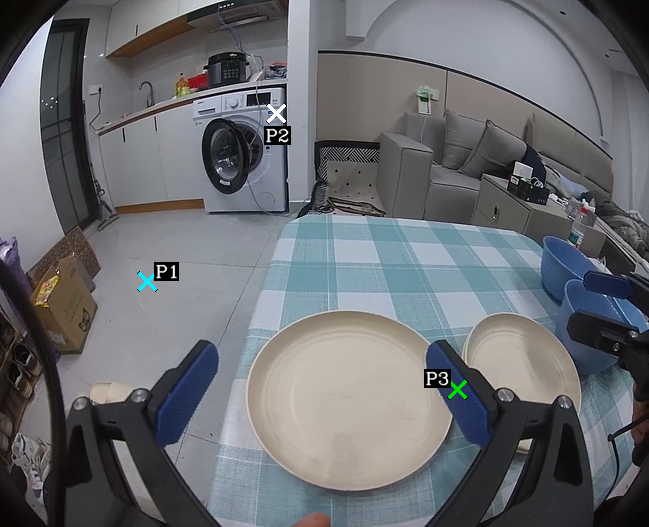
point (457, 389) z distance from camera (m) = 0.076
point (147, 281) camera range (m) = 1.037
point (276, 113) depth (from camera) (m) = 1.238
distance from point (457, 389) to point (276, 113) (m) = 1.540
